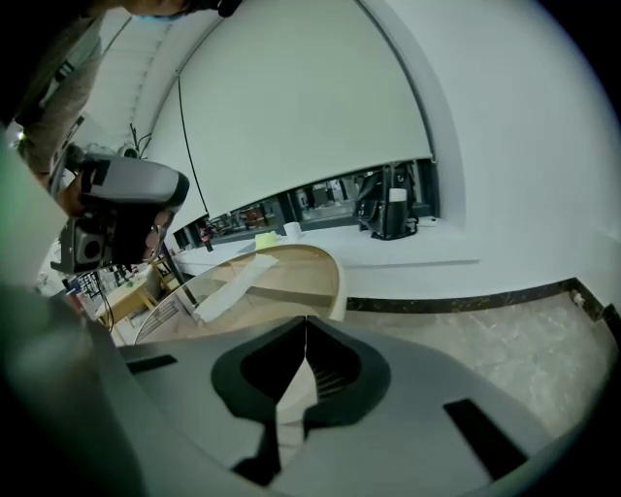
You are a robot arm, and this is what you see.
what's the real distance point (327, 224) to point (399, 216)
About 482 mm.
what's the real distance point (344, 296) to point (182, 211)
About 2173 mm.
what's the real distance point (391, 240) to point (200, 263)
About 1709 mm.
